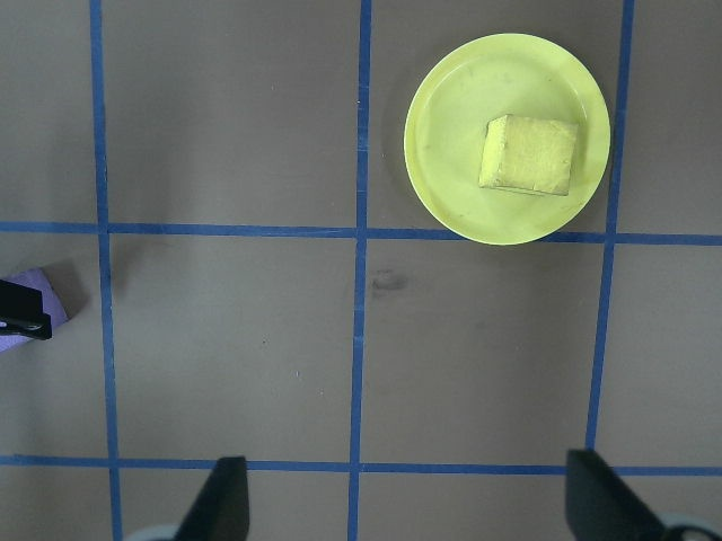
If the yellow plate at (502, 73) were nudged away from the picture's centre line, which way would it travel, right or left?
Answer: Right.
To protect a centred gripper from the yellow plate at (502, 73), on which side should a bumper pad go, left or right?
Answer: Right.
